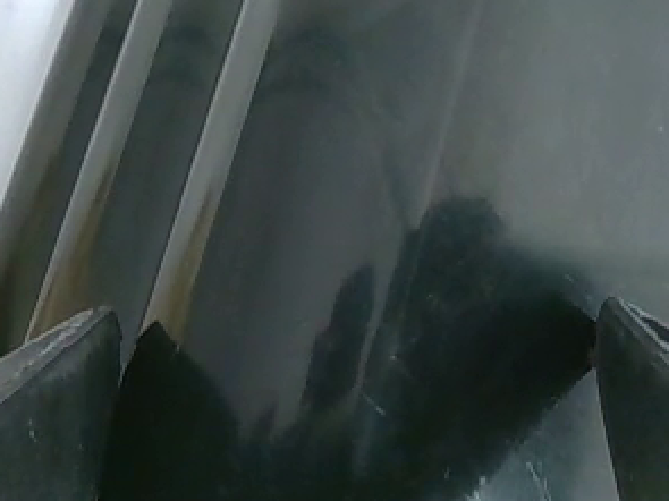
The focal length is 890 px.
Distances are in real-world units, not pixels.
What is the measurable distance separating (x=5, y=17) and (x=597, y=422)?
0.210m

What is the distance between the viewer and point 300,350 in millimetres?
127

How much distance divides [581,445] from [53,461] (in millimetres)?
87

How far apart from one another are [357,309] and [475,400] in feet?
0.085

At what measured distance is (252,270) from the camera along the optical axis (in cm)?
12.9

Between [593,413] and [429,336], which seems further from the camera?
[593,413]

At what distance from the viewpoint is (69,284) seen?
0.179 meters

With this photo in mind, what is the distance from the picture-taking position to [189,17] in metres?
0.165

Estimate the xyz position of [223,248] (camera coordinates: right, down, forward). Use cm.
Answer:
(-1.6, 0.0, 13.1)

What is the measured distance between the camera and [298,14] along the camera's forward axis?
0.432ft

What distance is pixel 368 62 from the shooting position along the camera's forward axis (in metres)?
0.129

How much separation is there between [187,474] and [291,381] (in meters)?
0.020

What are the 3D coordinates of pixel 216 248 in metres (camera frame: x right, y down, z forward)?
(-0.017, 0.000, 0.132)

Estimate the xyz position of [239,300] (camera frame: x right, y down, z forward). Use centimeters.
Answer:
(-1.4, 0.7, 12.9)

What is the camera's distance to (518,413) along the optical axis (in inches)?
5.64

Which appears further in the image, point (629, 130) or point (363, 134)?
point (629, 130)

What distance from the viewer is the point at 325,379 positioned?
126mm

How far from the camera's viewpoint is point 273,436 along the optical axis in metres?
0.126

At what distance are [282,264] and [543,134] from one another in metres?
0.048

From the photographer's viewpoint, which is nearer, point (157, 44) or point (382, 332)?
point (382, 332)
